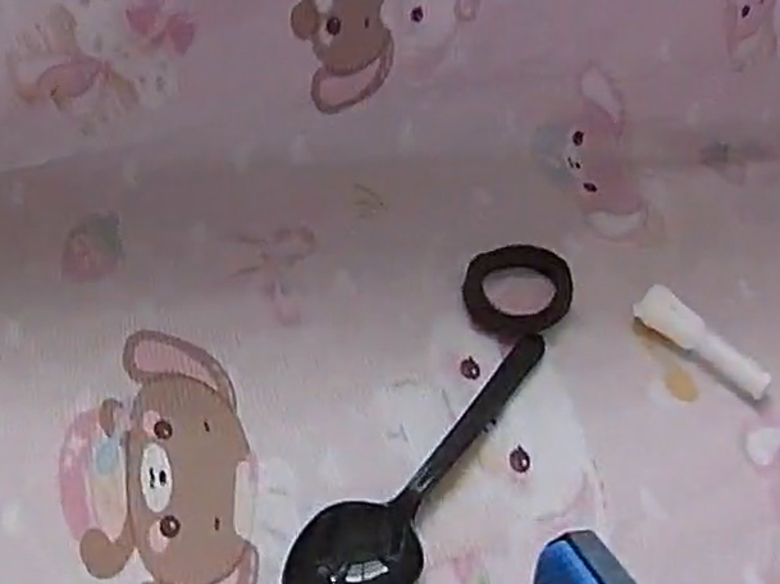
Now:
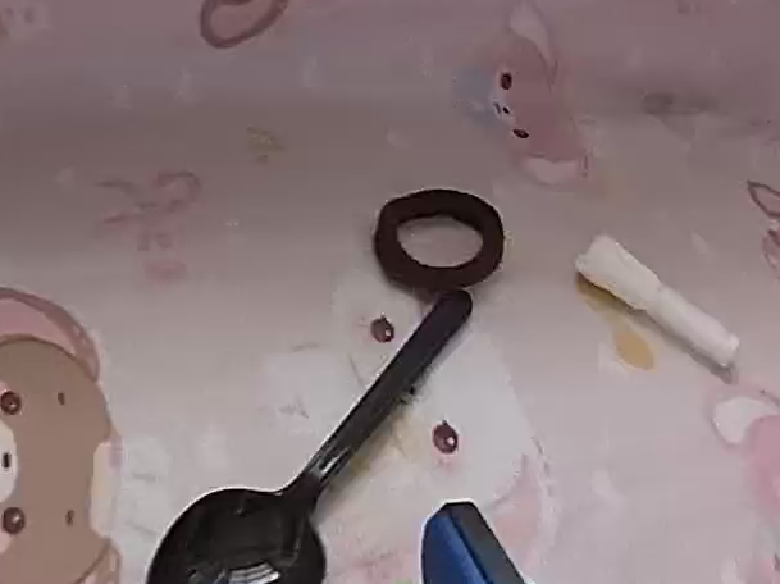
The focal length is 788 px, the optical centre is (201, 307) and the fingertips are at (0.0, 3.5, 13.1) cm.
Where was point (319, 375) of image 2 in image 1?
[418, 406]
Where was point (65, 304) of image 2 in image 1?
[205, 345]
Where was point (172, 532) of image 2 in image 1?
[302, 535]
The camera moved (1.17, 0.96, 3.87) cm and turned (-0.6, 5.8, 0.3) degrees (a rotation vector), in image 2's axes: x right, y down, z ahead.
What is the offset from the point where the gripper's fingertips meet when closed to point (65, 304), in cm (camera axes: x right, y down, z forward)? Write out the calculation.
Same point in image 1: (205, 345)
Lens distortion: small
Corrected for the turn = (205, 345) rotated by (0.6, -5.8, -0.3) degrees = (125, 337)
Disparity in x = 125 - 65 = 60 px
Pixels from centre = 125 - 201 = -76 px
Depth = (focal length · move right - pixels from centre · move ahead) / disparity = (788 · 1.17 - (-76) · 3.87) / 60 = (921.96 - (-294.12)) / 60 = 1216.08 / 60 = 20.3 cm
Right of the camera = (x - centre x) · depth / focal length = (65 - 201) · 20.3 / 788 = -3.5 cm
Down from the camera = (y - centre y) · depth / focal length = (304 - 307) · 20.3 / 788 = -0.1 cm
Offset = (right, down, depth) - fingertips = (-3.5, -0.1, 20.3) - (0.0, 3.5, 13.1) = (-3.5, -3.6, 7.2) cm
Between the fingers? no
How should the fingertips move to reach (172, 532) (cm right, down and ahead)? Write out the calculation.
Same point in image 1: (302, 535)
Lens distortion: too large to triangulate
Depth ≈ 14.7 cm
Right of the camera = (x - centre x) · depth / focal length = (172 - 201) · 14.7 / 788 = -0.5 cm
Down from the camera = (y - centre y) · depth / focal length = (532 - 307) · 14.7 / 788 = 4.2 cm
Offset = (right, down, depth) - fingertips = (-0.5, 4.2, 14.7) - (0.0, 3.5, 13.1) = (-0.5, 0.7, 1.6) cm
Between the fingers? maybe
